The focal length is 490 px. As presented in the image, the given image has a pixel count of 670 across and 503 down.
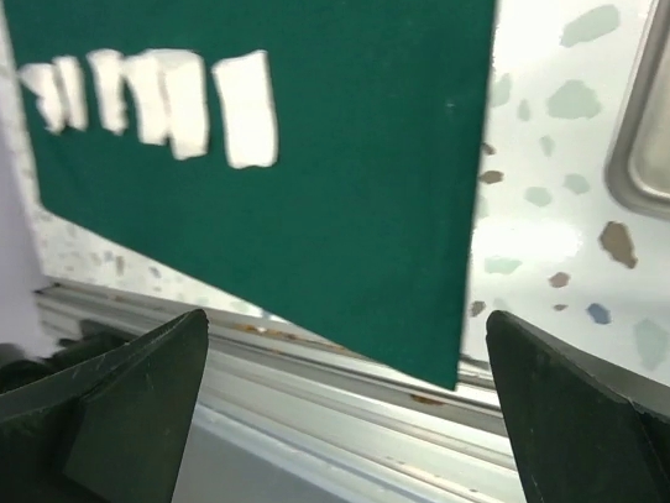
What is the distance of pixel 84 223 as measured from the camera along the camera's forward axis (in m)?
0.558

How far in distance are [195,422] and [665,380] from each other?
1.387ft

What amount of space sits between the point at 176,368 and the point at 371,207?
0.525 feet

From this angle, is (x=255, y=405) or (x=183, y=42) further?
(x=255, y=405)

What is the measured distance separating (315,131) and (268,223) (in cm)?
7.7

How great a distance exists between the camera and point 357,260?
0.915 ft

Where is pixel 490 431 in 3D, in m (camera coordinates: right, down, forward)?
(0.081, 0.094, 0.247)

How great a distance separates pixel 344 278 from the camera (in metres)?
0.290

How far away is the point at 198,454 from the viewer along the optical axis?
50.0cm

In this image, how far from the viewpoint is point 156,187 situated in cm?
42.0

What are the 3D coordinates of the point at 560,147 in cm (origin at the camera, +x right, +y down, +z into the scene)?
(9.0, -4.2, 19.2)

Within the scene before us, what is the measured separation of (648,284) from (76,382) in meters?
0.192

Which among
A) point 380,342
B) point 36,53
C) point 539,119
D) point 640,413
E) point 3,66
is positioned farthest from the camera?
point 3,66

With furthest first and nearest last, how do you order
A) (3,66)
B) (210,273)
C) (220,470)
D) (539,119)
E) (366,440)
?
(3,66) > (220,470) > (210,273) > (366,440) > (539,119)

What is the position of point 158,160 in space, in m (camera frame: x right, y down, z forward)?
(-0.145, -0.075, 0.405)

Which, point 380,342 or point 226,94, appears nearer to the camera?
point 380,342

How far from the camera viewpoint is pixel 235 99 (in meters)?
0.319

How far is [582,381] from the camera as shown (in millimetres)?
89

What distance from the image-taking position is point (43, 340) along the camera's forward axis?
78.9cm

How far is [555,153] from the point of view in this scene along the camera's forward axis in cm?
19.3

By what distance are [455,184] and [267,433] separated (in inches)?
10.79

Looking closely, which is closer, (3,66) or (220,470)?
(220,470)

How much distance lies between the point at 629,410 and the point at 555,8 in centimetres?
16.3
